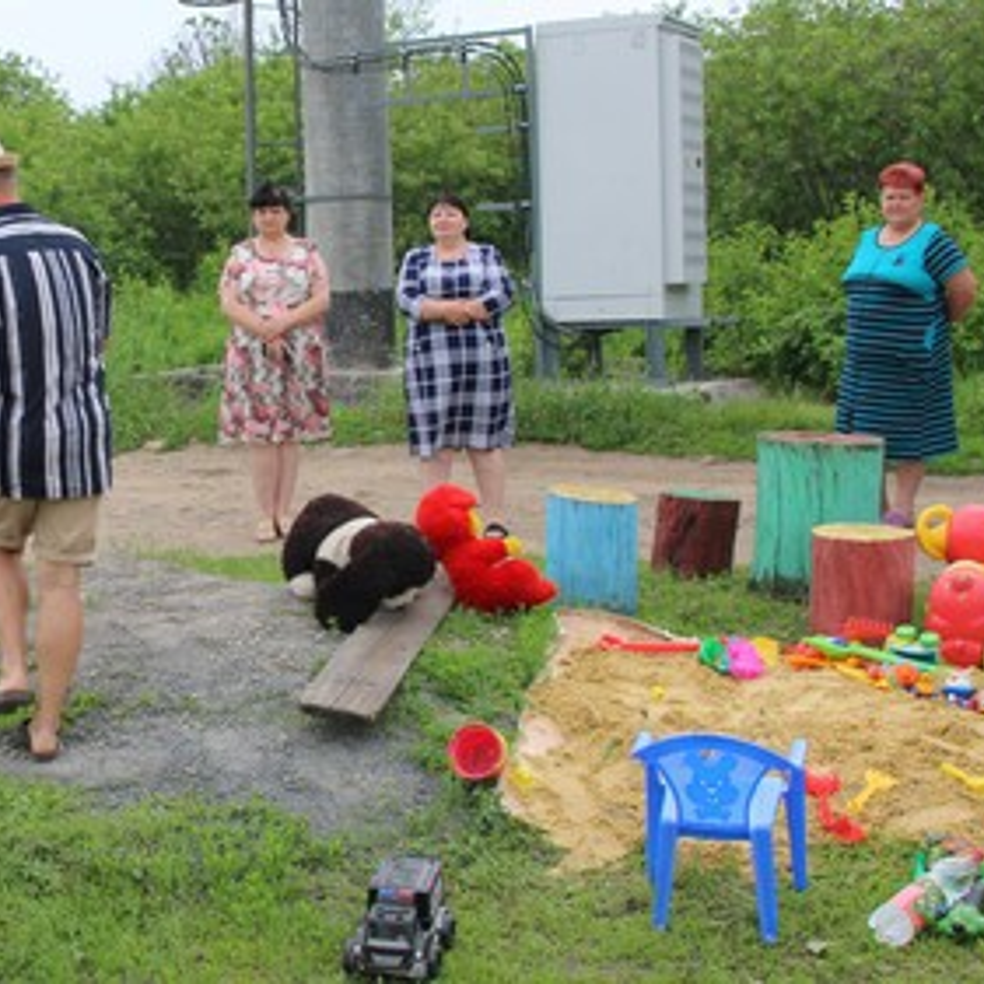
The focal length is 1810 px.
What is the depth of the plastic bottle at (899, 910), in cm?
423.0
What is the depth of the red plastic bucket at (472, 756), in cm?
506.6
